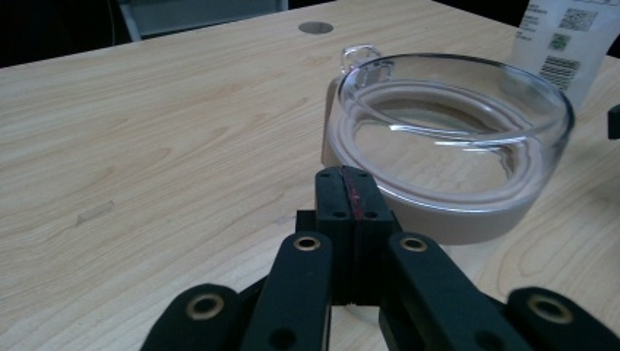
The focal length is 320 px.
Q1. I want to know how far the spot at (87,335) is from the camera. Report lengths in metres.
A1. I'd say 0.152 metres.

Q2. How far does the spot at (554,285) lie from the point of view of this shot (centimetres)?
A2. 17.4 centimetres or so.

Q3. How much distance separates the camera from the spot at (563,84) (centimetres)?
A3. Around 27.8 centimetres.

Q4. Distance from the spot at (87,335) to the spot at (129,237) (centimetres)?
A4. Around 5.6 centimetres.

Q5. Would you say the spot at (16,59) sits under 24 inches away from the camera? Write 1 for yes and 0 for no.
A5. 0

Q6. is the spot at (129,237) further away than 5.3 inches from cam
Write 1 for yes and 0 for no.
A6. 1

